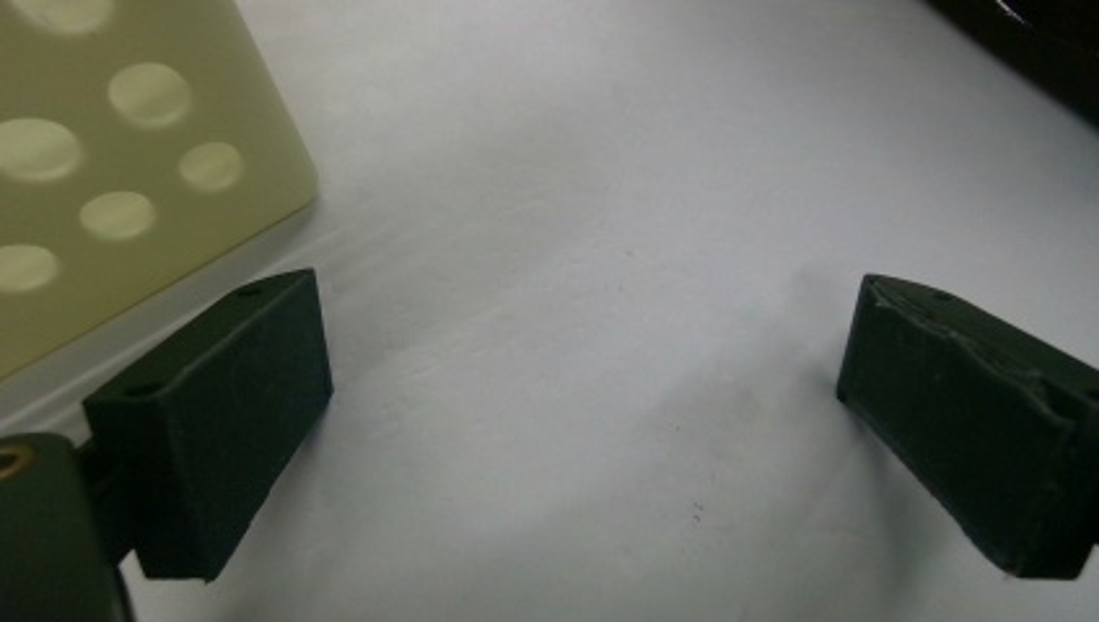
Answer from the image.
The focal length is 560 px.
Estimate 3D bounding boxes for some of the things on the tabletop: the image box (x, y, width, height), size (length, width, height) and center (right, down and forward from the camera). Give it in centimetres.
- black glossy object: [86, 270, 246, 311], [4.4, 1.2, 3.4], [-4.4, 1.3, 7.9] cm

